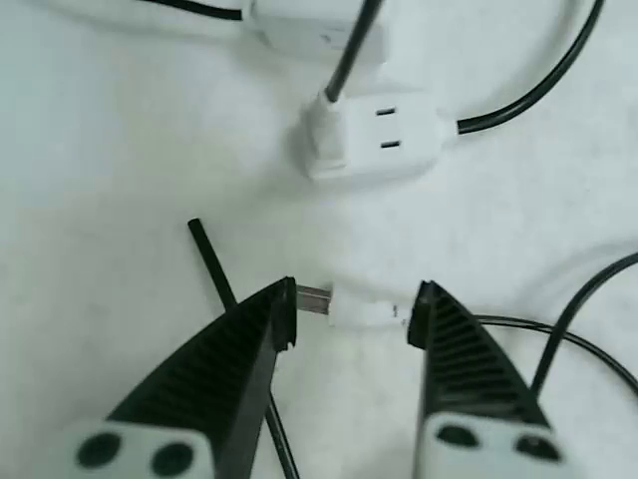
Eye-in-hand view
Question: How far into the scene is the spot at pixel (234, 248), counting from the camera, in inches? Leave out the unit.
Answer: 7.5

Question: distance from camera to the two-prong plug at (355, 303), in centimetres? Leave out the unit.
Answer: 18.1

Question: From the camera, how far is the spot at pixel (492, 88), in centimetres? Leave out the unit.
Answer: 18.0

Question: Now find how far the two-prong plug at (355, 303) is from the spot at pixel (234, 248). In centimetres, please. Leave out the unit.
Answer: 5.5

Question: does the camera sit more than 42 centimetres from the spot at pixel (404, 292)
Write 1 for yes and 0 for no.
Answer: 0

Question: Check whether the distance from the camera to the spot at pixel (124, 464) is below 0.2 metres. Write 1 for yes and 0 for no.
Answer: 1

